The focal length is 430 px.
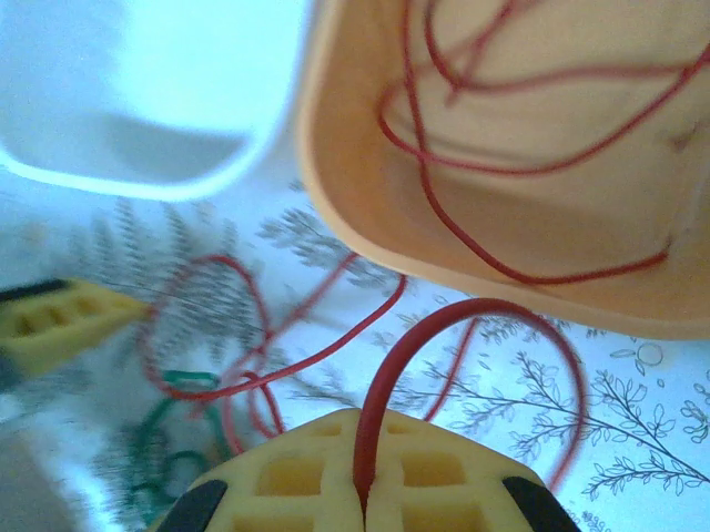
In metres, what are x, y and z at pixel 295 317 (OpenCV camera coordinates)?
(-0.031, 0.026, 0.216)

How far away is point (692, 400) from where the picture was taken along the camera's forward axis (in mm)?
168

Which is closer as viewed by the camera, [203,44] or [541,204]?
[541,204]

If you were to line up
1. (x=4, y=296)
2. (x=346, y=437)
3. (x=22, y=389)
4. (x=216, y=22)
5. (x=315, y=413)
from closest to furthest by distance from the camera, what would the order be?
1. (x=346, y=437)
2. (x=4, y=296)
3. (x=315, y=413)
4. (x=216, y=22)
5. (x=22, y=389)

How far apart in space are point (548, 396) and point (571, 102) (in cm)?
12.6

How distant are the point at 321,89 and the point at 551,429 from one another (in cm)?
16.4

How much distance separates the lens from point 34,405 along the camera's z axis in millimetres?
259

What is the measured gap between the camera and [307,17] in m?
0.15

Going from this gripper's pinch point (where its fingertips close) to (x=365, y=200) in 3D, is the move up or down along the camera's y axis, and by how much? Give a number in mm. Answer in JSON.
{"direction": "up", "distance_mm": 64}

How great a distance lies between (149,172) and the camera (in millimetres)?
243

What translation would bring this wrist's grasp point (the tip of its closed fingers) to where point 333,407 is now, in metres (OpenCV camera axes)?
(-0.013, 0.033, 0.115)

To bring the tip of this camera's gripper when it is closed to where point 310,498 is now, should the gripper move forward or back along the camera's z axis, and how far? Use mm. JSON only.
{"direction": "back", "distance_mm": 34}

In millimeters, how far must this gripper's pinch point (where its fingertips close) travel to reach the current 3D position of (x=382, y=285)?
115

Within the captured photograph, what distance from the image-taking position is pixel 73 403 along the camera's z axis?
251 millimetres

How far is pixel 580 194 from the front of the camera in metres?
0.18

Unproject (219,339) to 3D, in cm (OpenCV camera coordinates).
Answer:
(-7.3, 3.9, 22.7)

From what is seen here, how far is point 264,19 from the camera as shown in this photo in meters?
0.23

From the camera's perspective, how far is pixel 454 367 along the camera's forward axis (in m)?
0.19

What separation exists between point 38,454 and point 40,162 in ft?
0.58

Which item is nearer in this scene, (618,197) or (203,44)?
(618,197)

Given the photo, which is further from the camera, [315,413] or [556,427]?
[315,413]

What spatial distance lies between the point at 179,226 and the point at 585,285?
203 mm

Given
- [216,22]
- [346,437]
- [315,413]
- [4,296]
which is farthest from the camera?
[216,22]

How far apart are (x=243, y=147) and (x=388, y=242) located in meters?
0.11

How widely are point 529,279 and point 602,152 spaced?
6.3cm

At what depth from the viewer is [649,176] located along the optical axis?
0.570 feet

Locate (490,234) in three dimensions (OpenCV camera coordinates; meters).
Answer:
(0.058, -0.014, 0.190)
